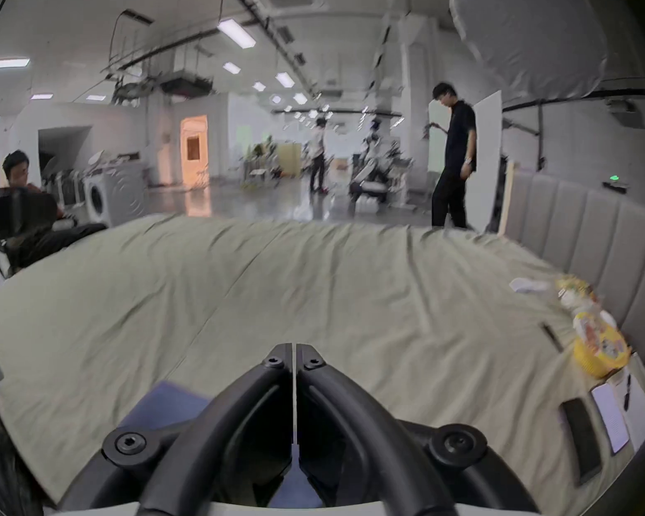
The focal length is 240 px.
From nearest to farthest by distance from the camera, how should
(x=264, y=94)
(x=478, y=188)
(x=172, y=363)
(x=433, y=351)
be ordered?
(x=172, y=363)
(x=433, y=351)
(x=478, y=188)
(x=264, y=94)

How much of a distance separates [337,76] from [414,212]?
19.488 ft

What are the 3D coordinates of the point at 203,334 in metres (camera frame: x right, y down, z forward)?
(-0.195, 0.132, 0.347)

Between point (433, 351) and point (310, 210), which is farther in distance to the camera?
point (310, 210)

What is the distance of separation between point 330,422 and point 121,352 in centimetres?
39.4

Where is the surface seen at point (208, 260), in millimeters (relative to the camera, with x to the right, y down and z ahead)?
(-319, 10, 611)

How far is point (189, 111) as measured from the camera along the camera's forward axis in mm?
5771

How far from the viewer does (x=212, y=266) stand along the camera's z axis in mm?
580

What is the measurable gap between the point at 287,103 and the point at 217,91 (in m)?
2.397

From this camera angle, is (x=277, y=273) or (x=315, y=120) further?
(x=315, y=120)

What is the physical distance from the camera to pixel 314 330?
0.390m

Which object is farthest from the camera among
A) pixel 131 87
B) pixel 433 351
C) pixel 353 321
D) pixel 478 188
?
pixel 131 87

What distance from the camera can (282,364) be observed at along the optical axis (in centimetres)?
8.9

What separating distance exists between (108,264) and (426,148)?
622.7 centimetres

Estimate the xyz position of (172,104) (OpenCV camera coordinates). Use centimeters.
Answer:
(-492.3, -519.3, 567.4)

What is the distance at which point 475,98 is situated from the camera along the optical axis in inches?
203.73

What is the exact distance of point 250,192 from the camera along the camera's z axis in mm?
5100

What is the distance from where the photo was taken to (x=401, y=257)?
27.37 inches

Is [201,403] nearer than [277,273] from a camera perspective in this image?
Yes

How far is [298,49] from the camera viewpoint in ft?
17.471

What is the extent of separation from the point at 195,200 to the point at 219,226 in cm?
427.5

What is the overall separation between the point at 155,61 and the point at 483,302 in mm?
8805

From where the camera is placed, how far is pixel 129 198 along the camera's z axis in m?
1.963
